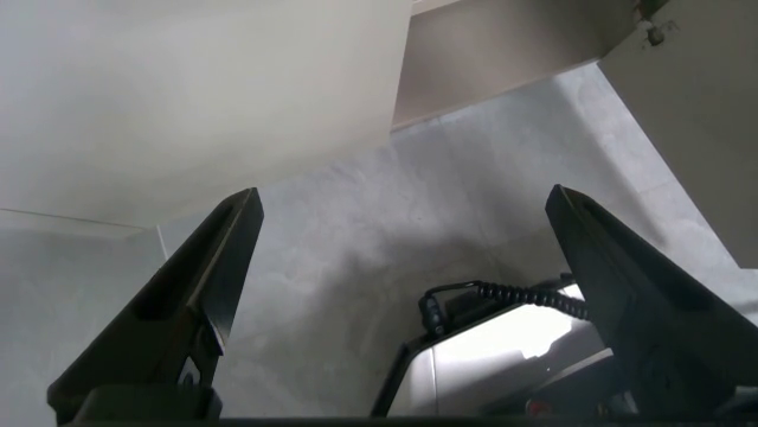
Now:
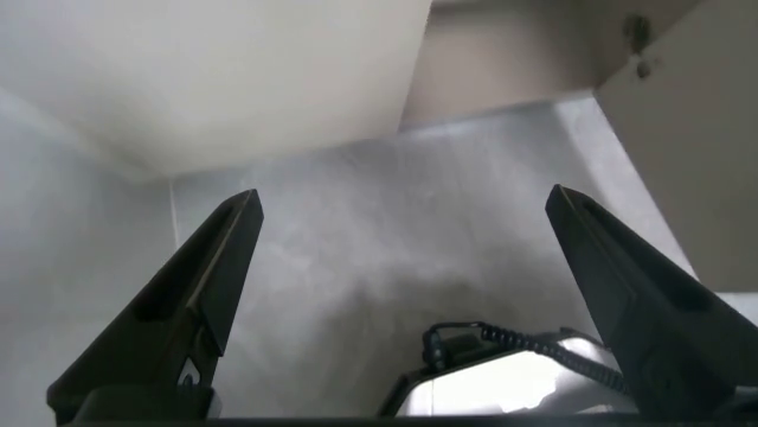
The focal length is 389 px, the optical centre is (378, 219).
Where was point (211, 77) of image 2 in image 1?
[175, 139]
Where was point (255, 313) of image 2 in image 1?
[270, 346]
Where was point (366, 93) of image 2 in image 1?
[350, 114]
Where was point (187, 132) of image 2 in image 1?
[165, 185]
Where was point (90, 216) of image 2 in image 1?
[80, 294]
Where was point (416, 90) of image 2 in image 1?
[403, 87]
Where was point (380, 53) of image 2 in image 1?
[359, 80]
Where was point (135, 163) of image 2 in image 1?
[118, 220]
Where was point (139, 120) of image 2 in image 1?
[109, 189]
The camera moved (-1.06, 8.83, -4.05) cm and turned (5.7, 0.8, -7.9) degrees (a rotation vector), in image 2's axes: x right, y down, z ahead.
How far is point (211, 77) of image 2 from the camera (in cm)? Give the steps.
In image 1: (175, 139)
Lens distortion: small
With the camera's turn undone = (175, 139) rotated by (-5.7, -0.8, 7.9) degrees = (182, 151)
Disparity in y = 151 − 77 = 74 px
Pixels from centre = 151 − 219 = -68 px
Depth = (focal length × move down − pixels from centre × move ahead) ÷ disparity = (389 × 8.83 − (-68) × (-4.05)) ÷ 74 = (3434.87 − 275.4) ÷ 74 = 3159.47 ÷ 74 = 42.7 cm
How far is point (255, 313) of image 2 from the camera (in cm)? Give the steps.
In image 1: (270, 346)
Lens distortion: small
With the camera's turn undone = (270, 346) rotated by (-5.7, -0.8, 7.9) degrees = (240, 374)
Disparity in y = 374 − 313 = 61 px
Pixels from centre = 374 − 219 = 155 px
Depth = (focal length × move down − pixels from centre × move ahead) ÷ disparity = (389 × 8.83 − 155 × (-4.05)) ÷ 61 = (3434.87 − (-627.75)) ÷ 61 = 4062.62 ÷ 61 = 66.6 cm
